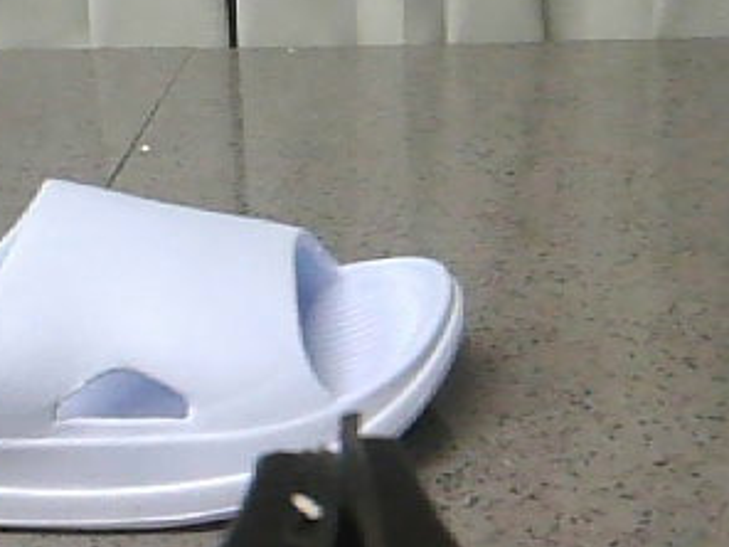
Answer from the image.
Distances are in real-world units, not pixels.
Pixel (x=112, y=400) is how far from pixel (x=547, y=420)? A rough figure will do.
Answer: ~120mm
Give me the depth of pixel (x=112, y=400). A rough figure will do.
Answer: It's about 289mm away.
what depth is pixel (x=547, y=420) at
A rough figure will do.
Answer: Estimated at 335mm.
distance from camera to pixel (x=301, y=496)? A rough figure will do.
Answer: Estimated at 102mm.
